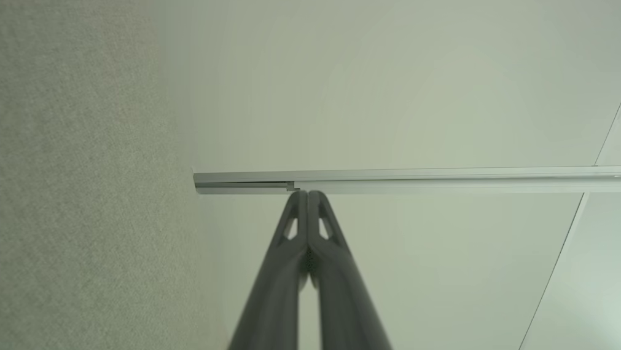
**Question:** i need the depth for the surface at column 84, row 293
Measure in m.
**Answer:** 0.202 metres

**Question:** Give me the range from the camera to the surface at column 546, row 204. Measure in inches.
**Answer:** 27.5 inches

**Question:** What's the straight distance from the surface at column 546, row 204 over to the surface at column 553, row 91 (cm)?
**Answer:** 26.1 centimetres

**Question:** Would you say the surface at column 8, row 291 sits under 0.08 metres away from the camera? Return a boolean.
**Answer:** False

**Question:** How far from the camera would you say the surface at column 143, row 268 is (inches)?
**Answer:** 10.7 inches

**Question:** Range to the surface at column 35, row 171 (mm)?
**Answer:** 170 millimetres

